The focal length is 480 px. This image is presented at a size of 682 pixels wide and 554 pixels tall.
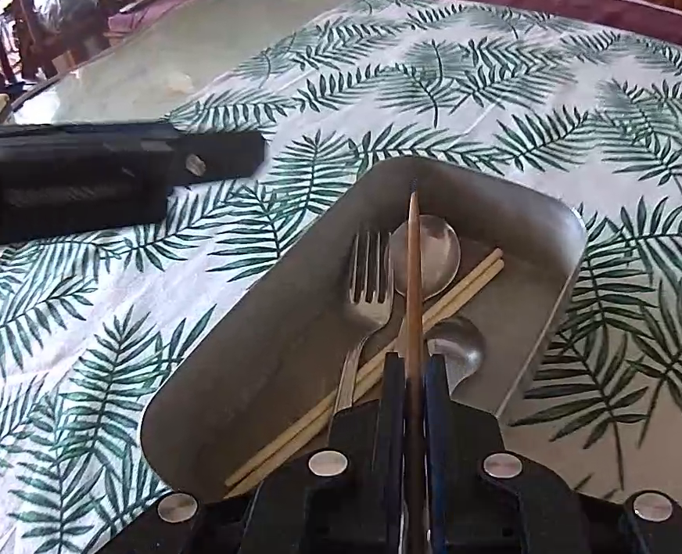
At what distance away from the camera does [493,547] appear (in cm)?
6.6

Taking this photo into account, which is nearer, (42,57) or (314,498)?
(314,498)

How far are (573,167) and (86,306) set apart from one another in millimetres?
365

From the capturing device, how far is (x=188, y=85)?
522 mm

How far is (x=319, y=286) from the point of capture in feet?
0.845

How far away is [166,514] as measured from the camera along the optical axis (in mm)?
72

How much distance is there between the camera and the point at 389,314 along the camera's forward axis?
25.7cm

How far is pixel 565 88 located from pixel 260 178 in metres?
0.288

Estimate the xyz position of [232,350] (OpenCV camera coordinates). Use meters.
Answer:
(-0.051, 0.034, 0.218)

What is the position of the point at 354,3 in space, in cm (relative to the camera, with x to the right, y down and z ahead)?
(0.8, -39.4, 61.9)

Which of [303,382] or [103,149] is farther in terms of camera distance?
[303,382]

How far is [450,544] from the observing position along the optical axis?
67mm

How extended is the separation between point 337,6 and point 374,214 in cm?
50.2

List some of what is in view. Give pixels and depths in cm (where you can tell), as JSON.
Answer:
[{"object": "metal tray", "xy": [542, 342], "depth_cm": 17.9}, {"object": "dark chopstick", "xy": [413, 287]}, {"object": "fork", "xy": [367, 295], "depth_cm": 26.5}]

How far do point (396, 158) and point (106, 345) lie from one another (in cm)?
21.4

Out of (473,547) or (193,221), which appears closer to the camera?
(473,547)

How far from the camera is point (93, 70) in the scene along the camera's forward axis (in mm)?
666

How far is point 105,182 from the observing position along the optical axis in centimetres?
10.1
